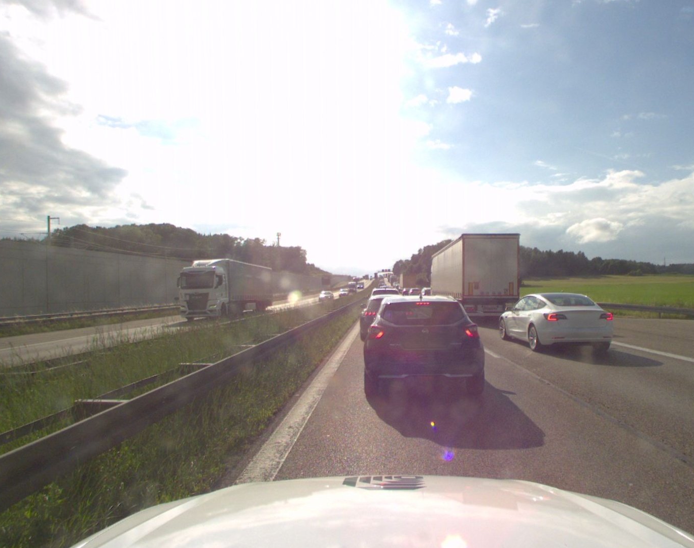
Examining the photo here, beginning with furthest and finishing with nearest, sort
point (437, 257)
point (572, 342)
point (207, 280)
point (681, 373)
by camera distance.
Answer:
1. point (207, 280)
2. point (437, 257)
3. point (572, 342)
4. point (681, 373)

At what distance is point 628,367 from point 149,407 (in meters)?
8.53

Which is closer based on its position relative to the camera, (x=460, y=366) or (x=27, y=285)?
(x=460, y=366)

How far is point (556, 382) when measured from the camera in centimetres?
775

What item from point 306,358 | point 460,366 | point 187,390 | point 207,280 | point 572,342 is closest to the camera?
point 187,390

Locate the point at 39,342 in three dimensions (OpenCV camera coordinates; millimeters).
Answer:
(-12670, 2812, 21140)

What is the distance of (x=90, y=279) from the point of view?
4325 centimetres

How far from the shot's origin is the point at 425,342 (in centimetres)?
673

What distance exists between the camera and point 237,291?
1434 inches

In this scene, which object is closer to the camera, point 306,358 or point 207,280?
point 306,358

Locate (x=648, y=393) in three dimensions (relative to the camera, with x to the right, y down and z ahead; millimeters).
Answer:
(4337, 1689, 6769)

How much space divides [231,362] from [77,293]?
40.6m

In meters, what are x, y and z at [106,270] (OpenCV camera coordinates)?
(-21.55, -0.27, 45.91)

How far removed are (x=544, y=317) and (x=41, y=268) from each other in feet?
123

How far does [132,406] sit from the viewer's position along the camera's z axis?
3.83 metres

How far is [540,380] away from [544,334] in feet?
12.0

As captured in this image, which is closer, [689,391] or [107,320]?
[689,391]

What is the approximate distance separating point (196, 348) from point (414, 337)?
294cm

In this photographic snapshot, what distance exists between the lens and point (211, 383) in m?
5.60

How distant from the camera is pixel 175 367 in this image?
5313 mm

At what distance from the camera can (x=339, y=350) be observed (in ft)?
42.4

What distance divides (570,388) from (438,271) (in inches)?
981

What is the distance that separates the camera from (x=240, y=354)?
6936 mm
